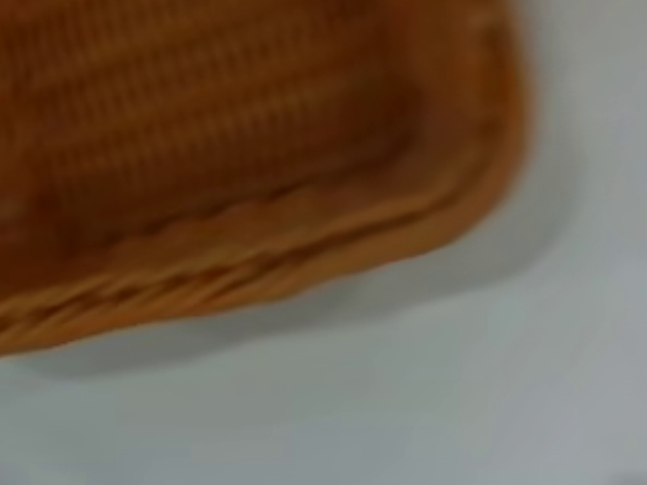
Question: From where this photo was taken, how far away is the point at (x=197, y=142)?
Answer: 470 millimetres

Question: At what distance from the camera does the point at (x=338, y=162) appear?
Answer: 459 millimetres

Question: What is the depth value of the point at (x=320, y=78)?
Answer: 463 millimetres

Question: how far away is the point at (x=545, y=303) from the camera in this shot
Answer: 430 millimetres

